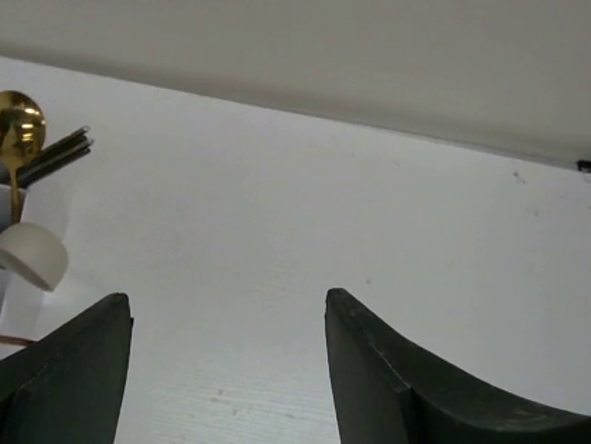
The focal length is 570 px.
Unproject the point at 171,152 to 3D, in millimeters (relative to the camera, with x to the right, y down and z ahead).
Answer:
(-119, -66, 530)

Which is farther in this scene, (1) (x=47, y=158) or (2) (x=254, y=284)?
(2) (x=254, y=284)

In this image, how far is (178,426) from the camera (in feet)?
1.381

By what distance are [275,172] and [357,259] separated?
113 millimetres

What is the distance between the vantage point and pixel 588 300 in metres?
0.550

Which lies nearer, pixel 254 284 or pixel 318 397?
pixel 318 397

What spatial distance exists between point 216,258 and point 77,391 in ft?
1.289

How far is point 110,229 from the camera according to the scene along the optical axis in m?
0.482

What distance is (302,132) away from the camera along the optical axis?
571 mm

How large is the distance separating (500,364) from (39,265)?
38.5 cm

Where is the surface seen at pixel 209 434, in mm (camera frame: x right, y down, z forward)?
(-66, 162, 423)

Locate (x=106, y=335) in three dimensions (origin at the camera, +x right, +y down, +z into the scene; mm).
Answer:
(-41, 25, 120)

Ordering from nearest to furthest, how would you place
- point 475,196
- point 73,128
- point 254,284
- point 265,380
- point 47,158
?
1. point 47,158
2. point 265,380
3. point 254,284
4. point 73,128
5. point 475,196

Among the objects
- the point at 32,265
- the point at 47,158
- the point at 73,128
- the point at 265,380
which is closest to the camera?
the point at 32,265

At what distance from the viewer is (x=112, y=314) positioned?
12.4 cm

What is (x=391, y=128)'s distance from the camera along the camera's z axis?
616 millimetres

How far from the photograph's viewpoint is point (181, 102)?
0.558 metres

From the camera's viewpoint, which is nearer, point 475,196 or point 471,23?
point 471,23

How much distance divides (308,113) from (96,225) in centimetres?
24.9

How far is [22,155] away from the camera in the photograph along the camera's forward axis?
13.33 inches

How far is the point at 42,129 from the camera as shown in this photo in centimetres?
33.6

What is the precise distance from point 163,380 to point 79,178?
198mm

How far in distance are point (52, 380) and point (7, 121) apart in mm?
289
